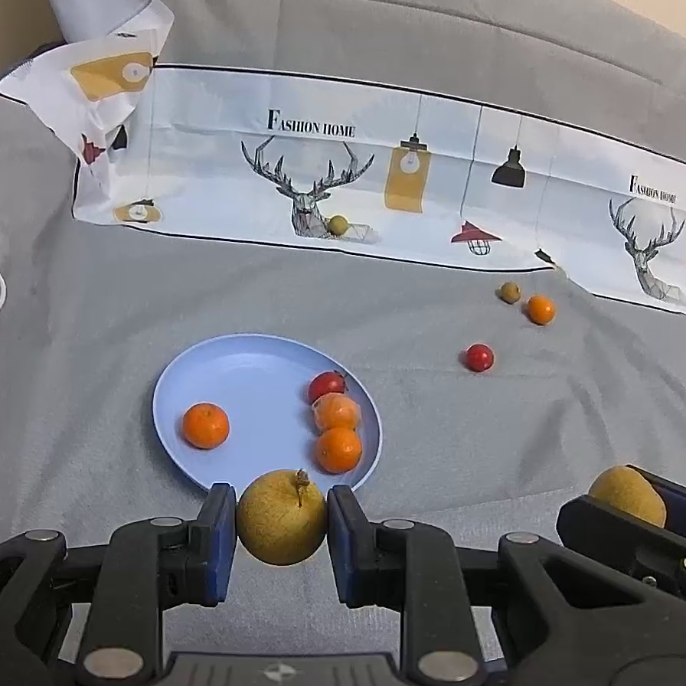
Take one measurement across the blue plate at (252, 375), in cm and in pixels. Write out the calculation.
Real size ≈ 19.5 cm
Opposite edges: (153, 414), (378, 414)
Apparent size = 378 − 153 = 225 px
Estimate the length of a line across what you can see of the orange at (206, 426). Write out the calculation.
Real size ≈ 3.8 cm
Opposite edges: (181, 426), (229, 426)
Apparent size = 229 − 181 = 48 px
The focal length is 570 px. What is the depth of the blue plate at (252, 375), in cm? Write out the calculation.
Distance from the camera = focal length × real size ÷ apparent size = 570 × 19.5 ÷ 225 = 49.4 cm
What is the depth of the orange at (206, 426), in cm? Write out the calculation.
Distance from the camera = focal length × real size ÷ apparent size = 570 × 3.8 ÷ 48 = 45.1 cm
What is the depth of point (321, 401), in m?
0.492
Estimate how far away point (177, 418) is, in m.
0.468
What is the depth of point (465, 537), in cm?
43.1
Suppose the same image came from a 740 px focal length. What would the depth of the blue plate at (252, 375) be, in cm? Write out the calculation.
Distance from the camera = focal length × real size ÷ apparent size = 740 × 19.5 ÷ 225 = 64.1 cm
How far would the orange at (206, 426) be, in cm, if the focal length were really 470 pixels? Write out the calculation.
Distance from the camera = focal length × real size ÷ apparent size = 470 × 3.8 ÷ 48 = 37.2 cm
